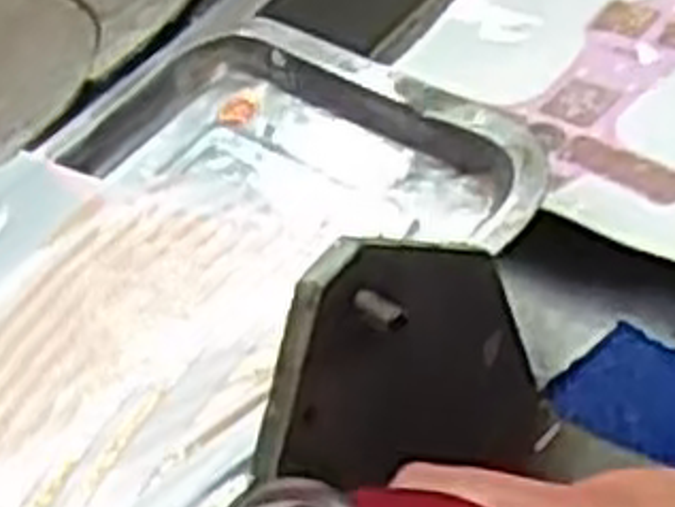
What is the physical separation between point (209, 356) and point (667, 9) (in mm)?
254

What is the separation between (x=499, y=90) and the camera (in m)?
0.622

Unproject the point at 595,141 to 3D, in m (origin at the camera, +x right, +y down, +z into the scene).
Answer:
(0.098, -0.042, 0.581)

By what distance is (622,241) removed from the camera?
53.3 centimetres

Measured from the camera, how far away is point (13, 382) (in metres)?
0.538

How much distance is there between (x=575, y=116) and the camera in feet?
1.968

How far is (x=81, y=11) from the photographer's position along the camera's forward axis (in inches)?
29.34

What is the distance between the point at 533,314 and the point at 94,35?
285 mm

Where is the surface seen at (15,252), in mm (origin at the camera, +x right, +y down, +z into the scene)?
(-124, 0, 581)

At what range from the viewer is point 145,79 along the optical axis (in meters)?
0.628

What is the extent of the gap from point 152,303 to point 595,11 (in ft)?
0.774

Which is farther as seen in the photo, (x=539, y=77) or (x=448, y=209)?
(x=539, y=77)

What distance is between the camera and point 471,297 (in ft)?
1.494

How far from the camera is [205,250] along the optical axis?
55.9 centimetres

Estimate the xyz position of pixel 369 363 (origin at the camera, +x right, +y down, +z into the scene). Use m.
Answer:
(0.009, 0.031, 0.422)

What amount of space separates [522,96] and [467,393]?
0.622 feet

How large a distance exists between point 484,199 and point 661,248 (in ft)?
0.216

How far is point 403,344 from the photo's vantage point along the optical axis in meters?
0.434
